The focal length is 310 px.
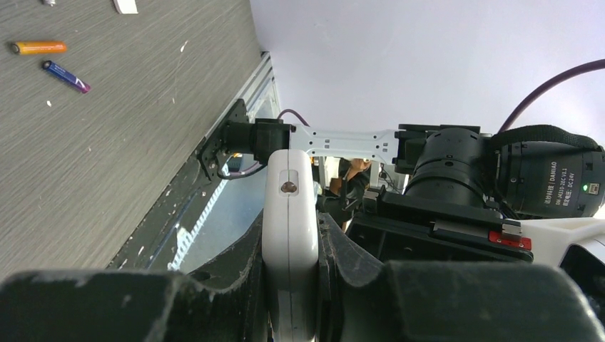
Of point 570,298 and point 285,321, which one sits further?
point 285,321

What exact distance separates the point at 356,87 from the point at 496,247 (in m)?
0.718

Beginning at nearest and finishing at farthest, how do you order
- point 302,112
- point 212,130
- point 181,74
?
point 181,74 < point 212,130 < point 302,112

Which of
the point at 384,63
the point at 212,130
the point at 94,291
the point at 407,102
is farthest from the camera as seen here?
the point at 407,102

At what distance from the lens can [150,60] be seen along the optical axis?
418mm

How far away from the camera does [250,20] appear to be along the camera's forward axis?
70.4 centimetres

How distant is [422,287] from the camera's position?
1.29 inches

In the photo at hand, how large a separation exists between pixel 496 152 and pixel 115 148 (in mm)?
408

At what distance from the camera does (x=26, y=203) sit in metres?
0.285

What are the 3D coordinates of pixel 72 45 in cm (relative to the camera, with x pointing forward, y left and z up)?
(31.2, 23.6, 13.0)

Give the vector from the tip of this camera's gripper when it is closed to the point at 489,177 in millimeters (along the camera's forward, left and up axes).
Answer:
(93, -151, 14)

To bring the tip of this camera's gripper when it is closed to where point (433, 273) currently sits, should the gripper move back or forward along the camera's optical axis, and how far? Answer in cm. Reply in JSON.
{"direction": "back", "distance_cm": 11.5}

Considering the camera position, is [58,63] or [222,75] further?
[222,75]

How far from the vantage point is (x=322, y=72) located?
2.694 ft

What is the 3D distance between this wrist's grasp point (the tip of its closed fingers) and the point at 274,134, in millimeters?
430

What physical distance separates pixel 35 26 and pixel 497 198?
0.424m

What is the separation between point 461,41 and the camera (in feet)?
2.259

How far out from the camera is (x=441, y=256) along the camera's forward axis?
0.178 metres

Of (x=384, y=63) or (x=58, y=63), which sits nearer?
(x=58, y=63)

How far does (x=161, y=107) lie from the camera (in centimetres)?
44.9

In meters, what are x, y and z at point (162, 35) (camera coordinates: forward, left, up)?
(0.435, 0.199, 0.195)

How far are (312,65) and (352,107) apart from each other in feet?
0.527

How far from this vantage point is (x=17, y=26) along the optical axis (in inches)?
10.46

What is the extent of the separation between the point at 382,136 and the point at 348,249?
489 millimetres

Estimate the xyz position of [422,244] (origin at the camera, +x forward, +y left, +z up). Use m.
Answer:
(0.181, -0.070, -0.042)

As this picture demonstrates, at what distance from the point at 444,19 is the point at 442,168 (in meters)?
0.587

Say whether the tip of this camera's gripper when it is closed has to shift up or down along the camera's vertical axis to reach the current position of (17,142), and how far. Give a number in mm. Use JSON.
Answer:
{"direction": "up", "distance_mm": 45}
